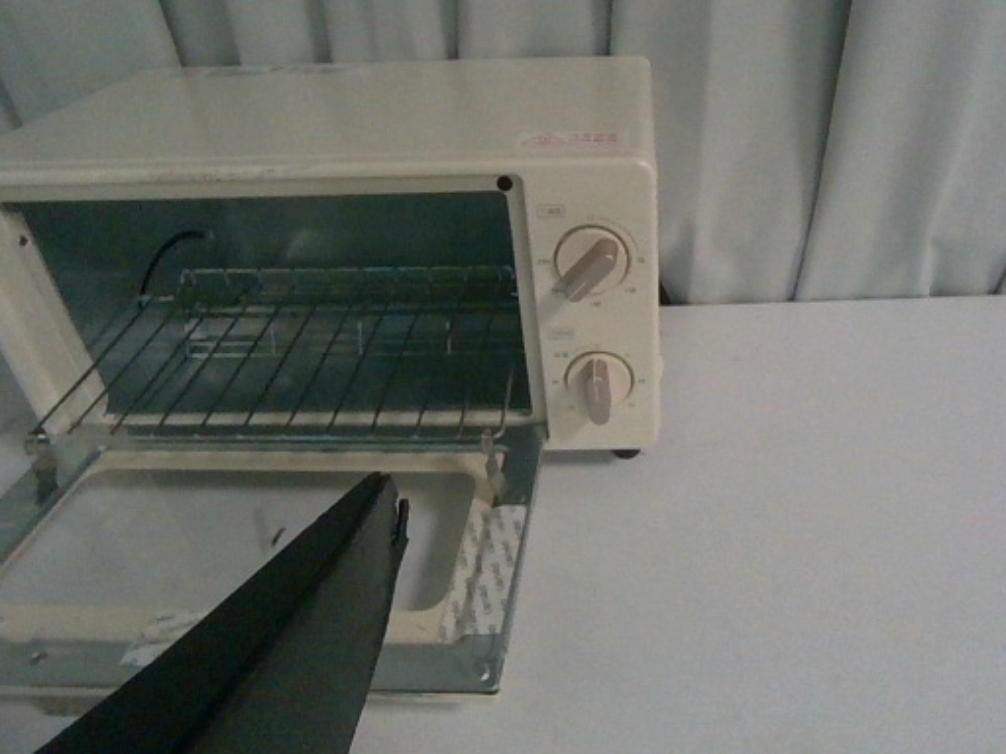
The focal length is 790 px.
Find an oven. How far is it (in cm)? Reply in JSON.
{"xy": [287, 283], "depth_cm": 55.8}
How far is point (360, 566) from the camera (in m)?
0.088
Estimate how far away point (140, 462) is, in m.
0.456
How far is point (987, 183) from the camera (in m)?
0.583
